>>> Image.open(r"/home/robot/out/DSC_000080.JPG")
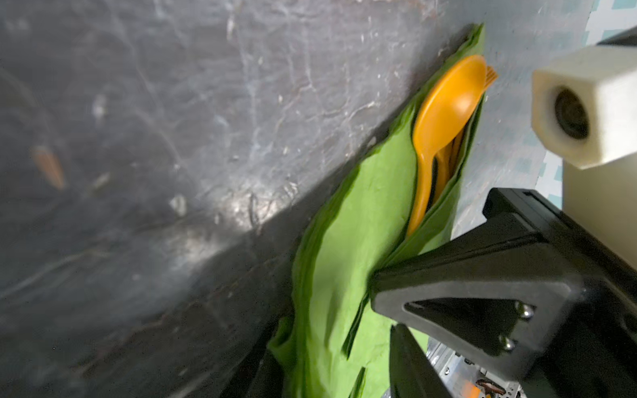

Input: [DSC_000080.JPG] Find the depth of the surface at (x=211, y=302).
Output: 0.077 meters
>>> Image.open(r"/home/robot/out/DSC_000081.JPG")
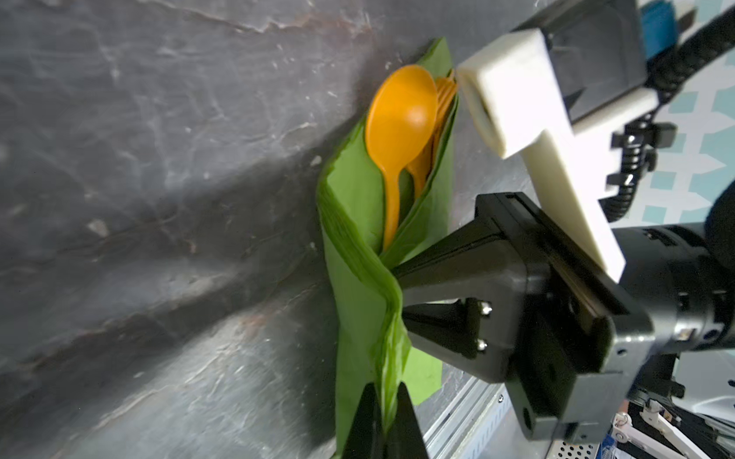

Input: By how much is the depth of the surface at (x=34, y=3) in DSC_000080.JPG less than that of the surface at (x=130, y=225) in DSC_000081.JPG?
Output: 0.048 meters
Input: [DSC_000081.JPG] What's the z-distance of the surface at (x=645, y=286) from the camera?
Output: 0.114 meters
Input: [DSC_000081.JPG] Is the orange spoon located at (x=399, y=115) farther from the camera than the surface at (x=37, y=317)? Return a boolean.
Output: true
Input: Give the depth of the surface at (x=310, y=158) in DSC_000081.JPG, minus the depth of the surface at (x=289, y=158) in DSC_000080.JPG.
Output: 0.043 meters
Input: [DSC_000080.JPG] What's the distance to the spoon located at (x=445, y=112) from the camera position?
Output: 0.119 meters
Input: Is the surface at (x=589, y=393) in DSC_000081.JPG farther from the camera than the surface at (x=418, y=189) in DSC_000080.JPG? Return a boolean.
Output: false
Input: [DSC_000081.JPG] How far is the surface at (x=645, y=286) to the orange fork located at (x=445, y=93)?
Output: 0.120 meters
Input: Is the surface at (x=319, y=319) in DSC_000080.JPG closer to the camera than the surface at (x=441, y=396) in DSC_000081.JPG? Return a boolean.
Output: true
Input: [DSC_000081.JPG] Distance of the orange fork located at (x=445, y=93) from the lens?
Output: 0.152 meters
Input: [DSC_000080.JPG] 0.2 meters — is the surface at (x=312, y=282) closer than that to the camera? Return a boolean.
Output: true
